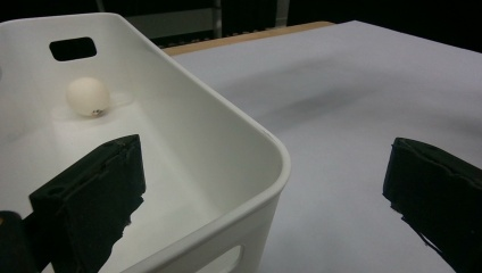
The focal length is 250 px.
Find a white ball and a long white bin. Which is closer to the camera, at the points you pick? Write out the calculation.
White ball: pixel (88, 92), depth ≈ 26.3 cm
Long white bin: pixel (216, 159), depth ≈ 14.9 cm
Depths: 14.9 < 26.3
Closer to the camera: long white bin
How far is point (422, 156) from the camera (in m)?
0.070
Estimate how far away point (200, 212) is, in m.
0.183
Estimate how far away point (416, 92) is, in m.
0.351
